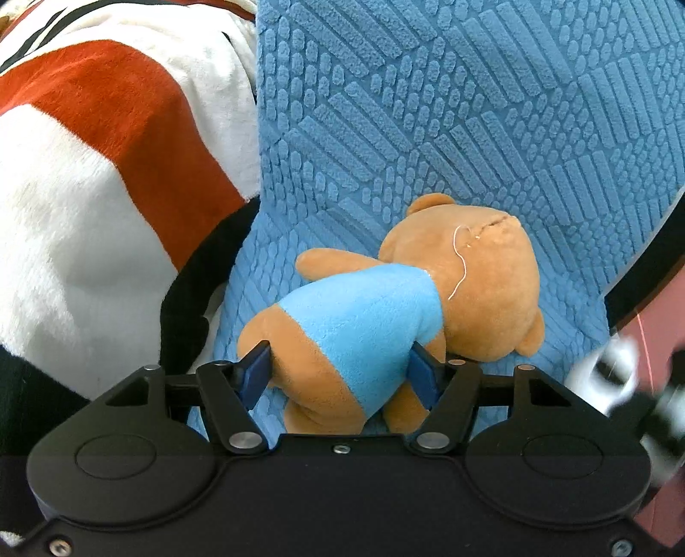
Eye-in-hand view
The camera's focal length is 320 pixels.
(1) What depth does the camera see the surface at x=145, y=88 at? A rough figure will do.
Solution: 6 inches
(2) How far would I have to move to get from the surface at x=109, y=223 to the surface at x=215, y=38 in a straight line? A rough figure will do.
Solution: 8 inches
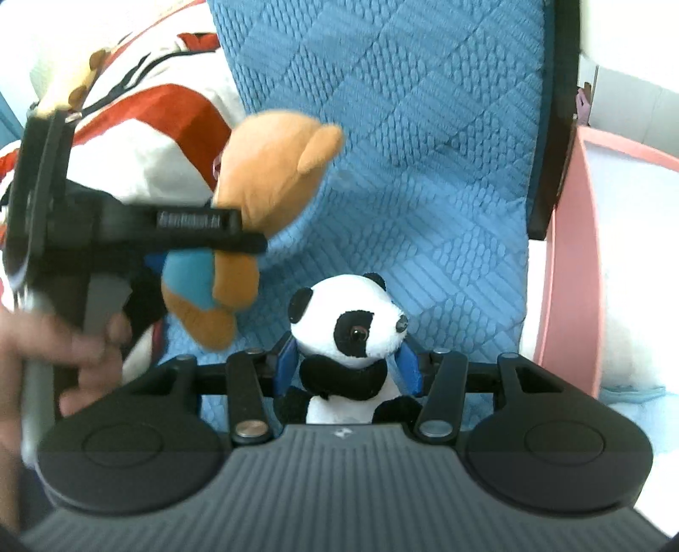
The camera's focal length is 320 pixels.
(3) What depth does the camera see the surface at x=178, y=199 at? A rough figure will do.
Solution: 14 inches
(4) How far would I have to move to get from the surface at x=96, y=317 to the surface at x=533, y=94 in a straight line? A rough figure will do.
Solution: 14 inches
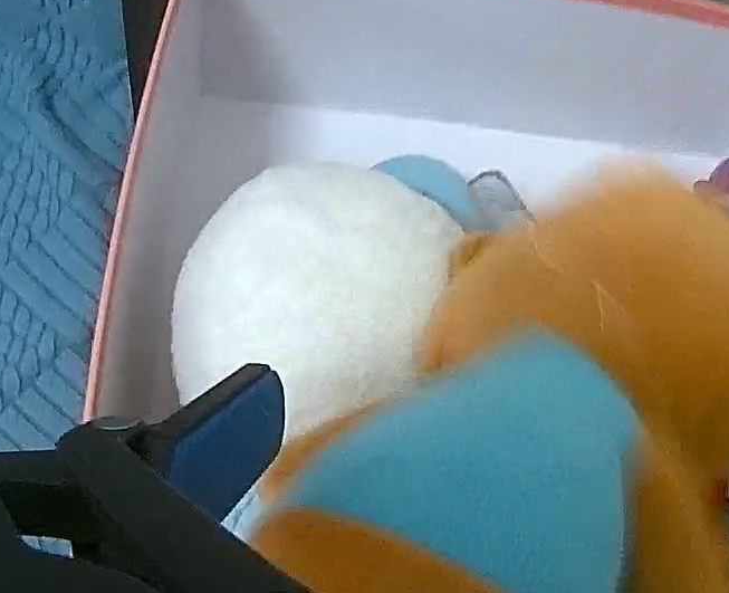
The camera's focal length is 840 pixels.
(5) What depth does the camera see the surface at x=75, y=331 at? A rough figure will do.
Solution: 13 inches
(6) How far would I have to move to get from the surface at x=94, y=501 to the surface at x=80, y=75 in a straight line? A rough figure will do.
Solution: 14 inches
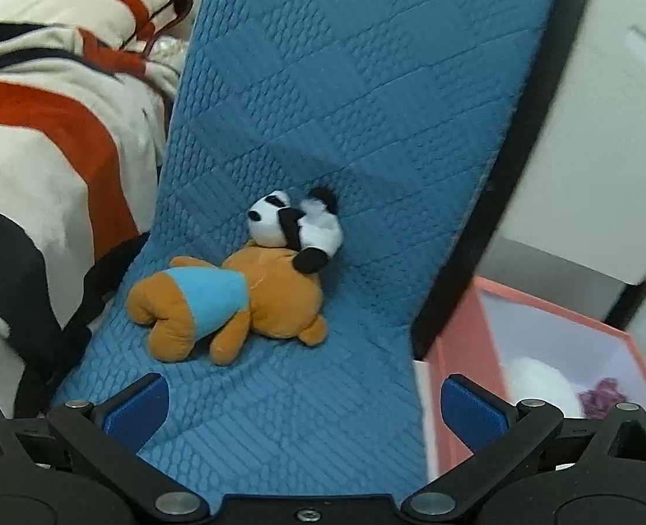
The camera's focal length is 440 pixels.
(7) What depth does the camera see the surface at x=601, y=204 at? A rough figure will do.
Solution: 19 inches
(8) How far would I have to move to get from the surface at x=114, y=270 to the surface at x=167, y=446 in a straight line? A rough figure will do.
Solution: 10 inches
